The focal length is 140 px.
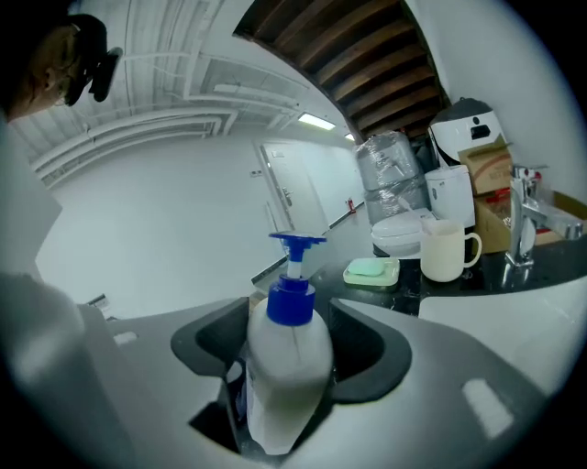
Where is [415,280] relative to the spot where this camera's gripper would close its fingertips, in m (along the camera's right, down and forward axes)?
(0.254, 0.047, 0.103)

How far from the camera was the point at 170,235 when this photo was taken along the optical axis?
1.310 m

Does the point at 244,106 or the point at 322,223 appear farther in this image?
the point at 322,223

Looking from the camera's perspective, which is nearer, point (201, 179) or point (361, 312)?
point (361, 312)

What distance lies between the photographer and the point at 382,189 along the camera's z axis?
1.029 metres

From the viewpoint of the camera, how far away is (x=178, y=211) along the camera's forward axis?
1391mm

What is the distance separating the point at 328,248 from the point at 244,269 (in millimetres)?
1402

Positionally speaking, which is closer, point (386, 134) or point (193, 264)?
point (386, 134)

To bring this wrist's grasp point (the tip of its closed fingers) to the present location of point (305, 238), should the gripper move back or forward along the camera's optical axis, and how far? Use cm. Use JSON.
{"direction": "back", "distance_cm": 3.4}

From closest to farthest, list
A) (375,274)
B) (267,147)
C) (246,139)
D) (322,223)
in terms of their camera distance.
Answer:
(375,274) → (246,139) → (267,147) → (322,223)

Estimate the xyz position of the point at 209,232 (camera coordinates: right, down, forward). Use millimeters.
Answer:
(-1007, 23, 1600)

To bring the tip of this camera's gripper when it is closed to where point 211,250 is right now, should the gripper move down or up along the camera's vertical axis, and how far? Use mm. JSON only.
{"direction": "down", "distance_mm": 199}

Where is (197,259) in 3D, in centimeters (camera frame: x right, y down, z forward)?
(-110.7, 35.3, 147.1)

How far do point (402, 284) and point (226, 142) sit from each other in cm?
250.6

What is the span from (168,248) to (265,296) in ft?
4.235

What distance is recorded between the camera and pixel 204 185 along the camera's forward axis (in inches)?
63.30

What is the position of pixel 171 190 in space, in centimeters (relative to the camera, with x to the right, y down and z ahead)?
(-143.8, -49.3, 135.7)

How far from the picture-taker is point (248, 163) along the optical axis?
6.681ft

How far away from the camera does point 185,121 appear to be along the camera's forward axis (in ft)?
3.901

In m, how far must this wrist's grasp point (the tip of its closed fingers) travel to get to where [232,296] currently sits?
1.891

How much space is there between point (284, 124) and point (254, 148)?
0.845m

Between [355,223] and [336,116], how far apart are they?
2.770 meters

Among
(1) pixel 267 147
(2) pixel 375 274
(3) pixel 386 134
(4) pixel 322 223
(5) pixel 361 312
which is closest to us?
(5) pixel 361 312

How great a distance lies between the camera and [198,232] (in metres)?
1.518

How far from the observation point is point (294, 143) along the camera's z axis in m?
2.746

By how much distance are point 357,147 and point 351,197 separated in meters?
3.180

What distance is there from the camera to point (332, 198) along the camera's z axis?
330.2cm
